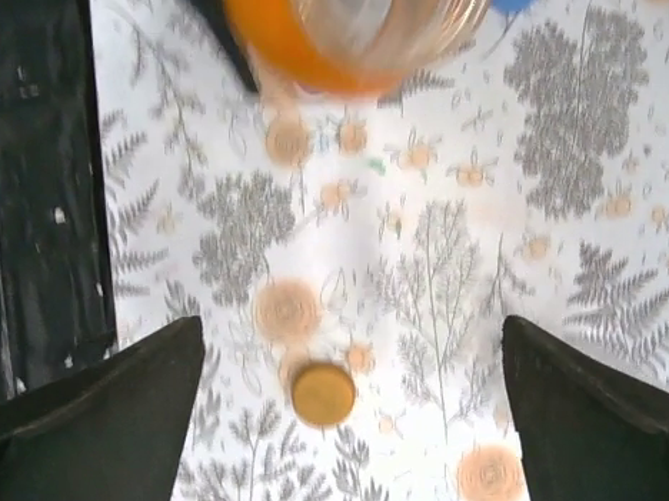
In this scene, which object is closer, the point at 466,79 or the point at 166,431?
the point at 166,431

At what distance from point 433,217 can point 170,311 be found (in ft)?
0.576

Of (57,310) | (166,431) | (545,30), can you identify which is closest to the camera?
(166,431)

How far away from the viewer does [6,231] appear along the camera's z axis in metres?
0.358

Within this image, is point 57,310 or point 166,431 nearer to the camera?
point 166,431

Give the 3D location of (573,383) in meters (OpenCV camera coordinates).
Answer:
(0.043, 0.024, 0.098)

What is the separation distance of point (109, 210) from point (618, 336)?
0.332 meters

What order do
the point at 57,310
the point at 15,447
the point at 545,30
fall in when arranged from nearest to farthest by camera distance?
the point at 15,447
the point at 545,30
the point at 57,310

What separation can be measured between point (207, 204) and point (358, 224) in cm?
9.4

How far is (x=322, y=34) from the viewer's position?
110 mm

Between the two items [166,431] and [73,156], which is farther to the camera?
[73,156]

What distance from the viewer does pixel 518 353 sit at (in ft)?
0.441

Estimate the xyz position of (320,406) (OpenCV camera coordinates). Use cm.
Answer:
(-0.8, 9.7, 34.9)

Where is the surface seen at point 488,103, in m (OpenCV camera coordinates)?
(0.095, -0.091, 0.344)

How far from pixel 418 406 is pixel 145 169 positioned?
0.747 feet

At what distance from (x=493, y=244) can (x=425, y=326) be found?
0.067 meters

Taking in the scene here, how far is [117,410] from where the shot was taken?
0.098m

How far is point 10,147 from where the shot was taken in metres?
0.354

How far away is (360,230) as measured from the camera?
351mm

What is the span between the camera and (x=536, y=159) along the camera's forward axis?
34.6cm

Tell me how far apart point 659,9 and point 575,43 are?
0.186 feet

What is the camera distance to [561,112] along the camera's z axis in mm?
343

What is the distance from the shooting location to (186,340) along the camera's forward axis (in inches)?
5.41
